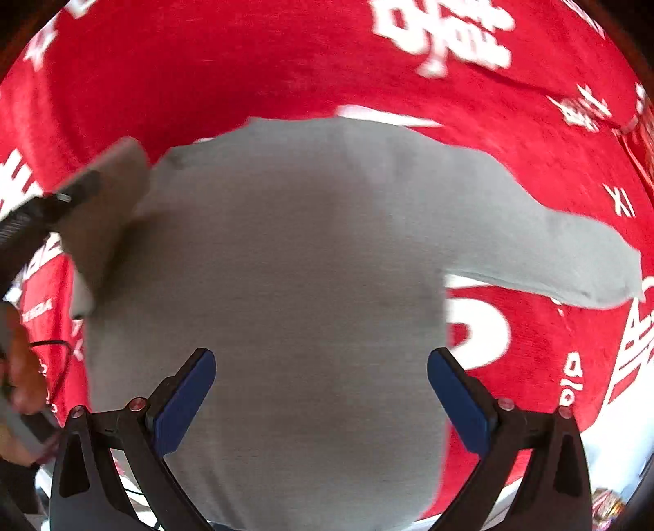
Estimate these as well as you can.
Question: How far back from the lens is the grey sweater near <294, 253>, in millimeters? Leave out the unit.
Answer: 201

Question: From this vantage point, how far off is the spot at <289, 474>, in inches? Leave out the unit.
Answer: 6.0

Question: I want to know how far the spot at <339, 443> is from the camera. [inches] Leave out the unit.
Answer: 6.3

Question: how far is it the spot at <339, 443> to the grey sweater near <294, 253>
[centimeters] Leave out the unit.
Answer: 15.6

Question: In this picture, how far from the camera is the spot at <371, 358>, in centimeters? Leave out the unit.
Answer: 17.8

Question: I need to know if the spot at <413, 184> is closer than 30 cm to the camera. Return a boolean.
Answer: true

